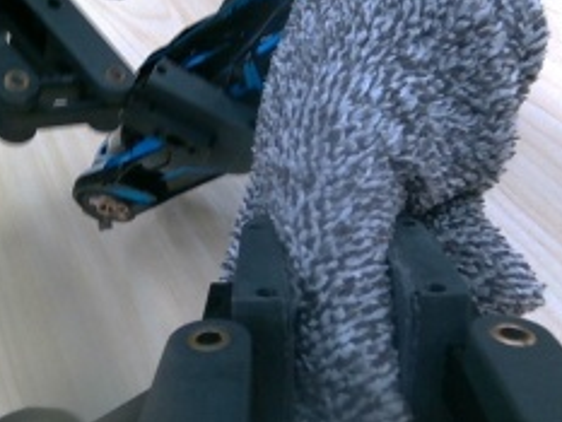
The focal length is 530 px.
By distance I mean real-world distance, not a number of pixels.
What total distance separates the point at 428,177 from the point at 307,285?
0.100 ft

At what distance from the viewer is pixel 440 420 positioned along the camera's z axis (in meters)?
0.078

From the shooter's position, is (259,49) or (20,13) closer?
(20,13)

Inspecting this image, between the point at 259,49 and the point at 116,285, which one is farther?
the point at 116,285

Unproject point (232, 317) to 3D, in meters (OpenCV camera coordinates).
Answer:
(-0.007, 0.016, 0.077)

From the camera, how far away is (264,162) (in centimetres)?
10.5

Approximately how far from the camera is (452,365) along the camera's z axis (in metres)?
0.075

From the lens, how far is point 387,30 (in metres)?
0.096

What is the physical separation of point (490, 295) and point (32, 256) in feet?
0.792

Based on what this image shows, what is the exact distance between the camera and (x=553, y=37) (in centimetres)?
29.0

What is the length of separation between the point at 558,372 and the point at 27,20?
5.28 inches

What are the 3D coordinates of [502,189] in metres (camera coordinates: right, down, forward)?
(0.103, -0.010, 0.243)

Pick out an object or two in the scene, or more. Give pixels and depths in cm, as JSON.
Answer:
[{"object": "grey cloth", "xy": [399, 90], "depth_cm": 9.4}]

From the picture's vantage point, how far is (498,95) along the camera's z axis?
9.5 cm

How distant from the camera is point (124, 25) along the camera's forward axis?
37.3cm

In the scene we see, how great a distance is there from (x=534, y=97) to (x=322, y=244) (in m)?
0.228

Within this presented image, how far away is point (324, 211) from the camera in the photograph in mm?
91

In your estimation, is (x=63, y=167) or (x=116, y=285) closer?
(x=116, y=285)
